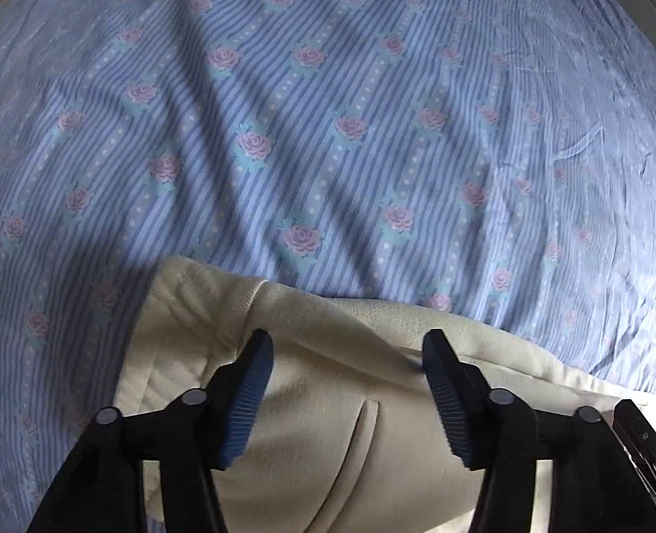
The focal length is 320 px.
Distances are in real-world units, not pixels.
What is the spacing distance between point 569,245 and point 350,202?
221mm

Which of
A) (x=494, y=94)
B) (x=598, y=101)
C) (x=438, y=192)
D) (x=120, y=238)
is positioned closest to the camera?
(x=120, y=238)

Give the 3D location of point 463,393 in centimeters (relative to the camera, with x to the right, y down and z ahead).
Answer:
(3.6, 3.5, 7.5)

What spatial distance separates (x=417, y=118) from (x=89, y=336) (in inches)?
10.40

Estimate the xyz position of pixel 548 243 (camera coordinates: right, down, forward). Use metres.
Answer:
(0.191, -0.019, 0.229)

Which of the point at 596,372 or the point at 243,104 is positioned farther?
the point at 596,372

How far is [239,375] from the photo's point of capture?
0.084m

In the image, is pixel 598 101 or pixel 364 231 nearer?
pixel 364 231

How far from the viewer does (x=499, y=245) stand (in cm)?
21.5

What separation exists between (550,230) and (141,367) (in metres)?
0.309

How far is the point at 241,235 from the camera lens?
17.3cm

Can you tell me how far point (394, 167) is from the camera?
0.199 metres

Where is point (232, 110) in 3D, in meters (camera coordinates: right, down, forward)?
(-0.061, -0.096, 0.175)

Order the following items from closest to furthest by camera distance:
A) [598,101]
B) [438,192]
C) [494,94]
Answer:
[438,192] < [494,94] < [598,101]

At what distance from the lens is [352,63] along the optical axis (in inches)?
7.81

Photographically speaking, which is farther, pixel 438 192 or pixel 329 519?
pixel 438 192

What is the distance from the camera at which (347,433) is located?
0.137 metres

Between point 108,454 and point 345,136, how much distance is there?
20.0cm

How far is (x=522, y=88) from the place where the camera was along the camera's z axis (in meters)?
0.244

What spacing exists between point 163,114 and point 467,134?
0.220m

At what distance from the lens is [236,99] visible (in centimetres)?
17.6

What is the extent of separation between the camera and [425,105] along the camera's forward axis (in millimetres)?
209

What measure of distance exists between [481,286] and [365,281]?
89 mm
